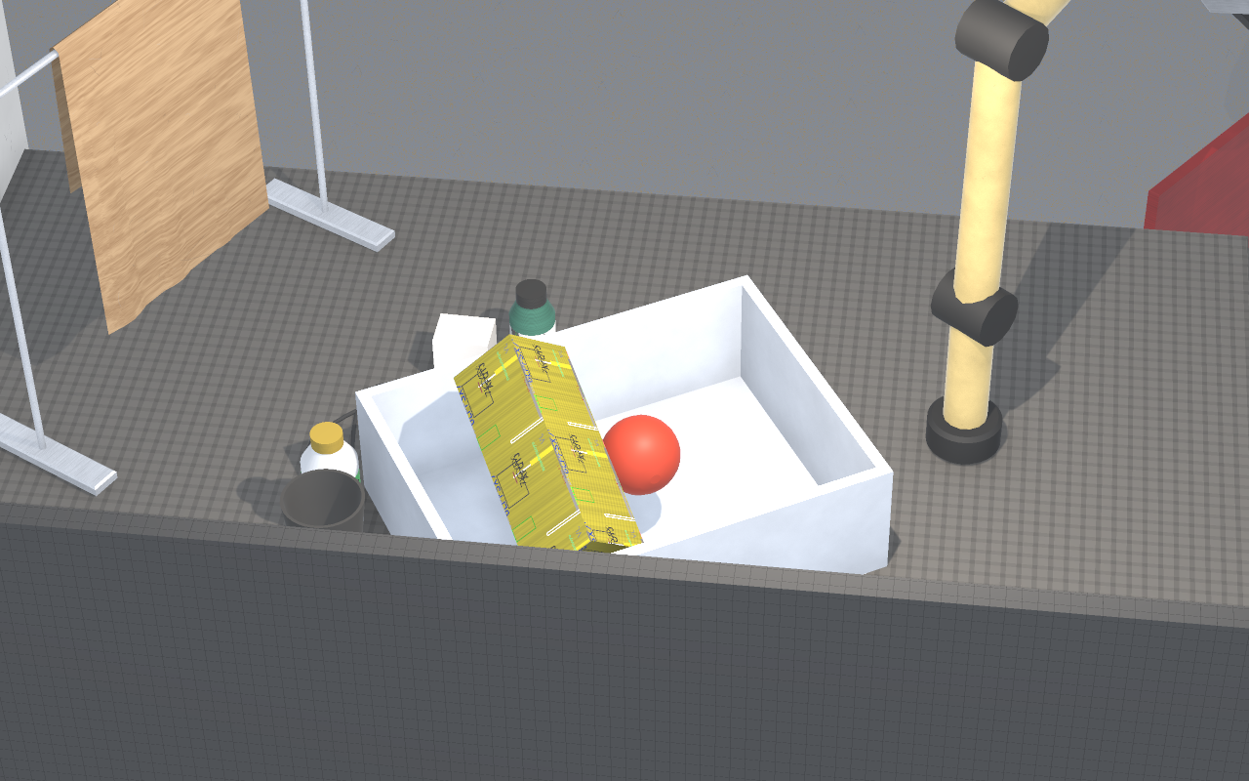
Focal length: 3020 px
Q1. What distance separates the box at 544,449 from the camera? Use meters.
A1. 2.64

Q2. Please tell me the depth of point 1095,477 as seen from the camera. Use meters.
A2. 2.86

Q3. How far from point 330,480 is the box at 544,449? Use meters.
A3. 0.22

